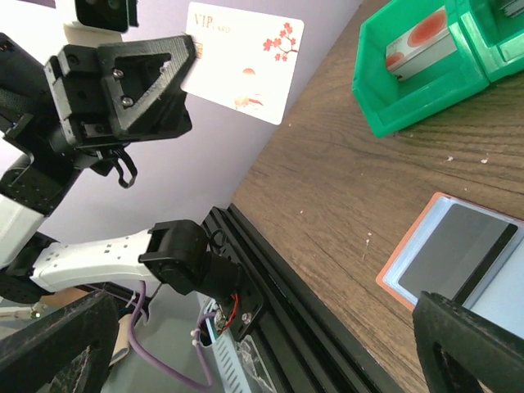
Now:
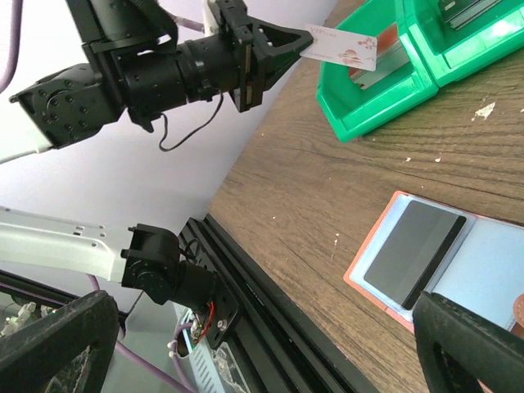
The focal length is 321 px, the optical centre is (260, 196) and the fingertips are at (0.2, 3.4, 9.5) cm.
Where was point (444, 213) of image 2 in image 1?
[492, 219]
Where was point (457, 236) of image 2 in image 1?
[506, 245]
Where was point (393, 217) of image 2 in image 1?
[432, 220]
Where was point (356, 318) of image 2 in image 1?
[388, 323]
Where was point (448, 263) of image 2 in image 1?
[494, 273]
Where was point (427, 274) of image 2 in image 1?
[471, 283]
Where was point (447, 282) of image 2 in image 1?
[493, 295]
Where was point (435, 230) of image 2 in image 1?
[481, 237]
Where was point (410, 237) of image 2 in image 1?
[451, 242]
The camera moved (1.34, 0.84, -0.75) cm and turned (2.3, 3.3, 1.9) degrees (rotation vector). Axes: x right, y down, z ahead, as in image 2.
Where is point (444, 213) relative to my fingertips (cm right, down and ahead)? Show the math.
Same point in image 1: (492, 219)
Lens distortion: small
With the camera's turn undone = (492, 219) rotated by (-2.3, -3.3, -1.9) degrees = (466, 224)
Disparity in x = 466 − 444 = 22 px
Pixels from centre = 466 − 260 = 206 px
Depth = (focal length × move right − pixels from centre × move ahead) ÷ disparity = (321 × 1.34 − 206 × (-0.75)) ÷ 22 = (430.14 − (-154.5)) ÷ 22 = 584.64 ÷ 22 = 26.6 cm
Right of the camera ≈ 15.5 cm
Down from the camera ≈ 1.4 cm
Offset = (right, down, depth) − fingertips = (15.5, 1.4, 26.6) − (0.2, 3.4, 9.5) = (15.3, -2.0, 17.1) cm
If I closed now, would that point be between the fingertips? no
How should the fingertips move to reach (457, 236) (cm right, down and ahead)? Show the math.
Same point in image 1: (506, 245)
Lens distortion: small
With the camera's turn undone = (506, 245) rotated by (-2.3, -3.3, -1.9) degrees = (481, 248)
Disparity in x = 481 − 457 = 24 px
Pixels from centre = 481 − 260 = 221 px
Depth = (focal length × move right − pixels from centre × move ahead) ÷ disparity = (321 × 1.34 − 221 × (-0.75)) ÷ 24 = (430.14 − (-165.75)) ÷ 24 = 595.89 ÷ 24 = 24.8 cm
Right of the camera ≈ 15.4 cm
Down from the camera ≈ 3.1 cm
Offset = (right, down, depth) − fingertips = (15.4, 3.1, 24.8) − (0.2, 3.4, 9.5) = (15.2, -0.3, 15.3) cm
If I closed now, would that point be between the fingertips? no
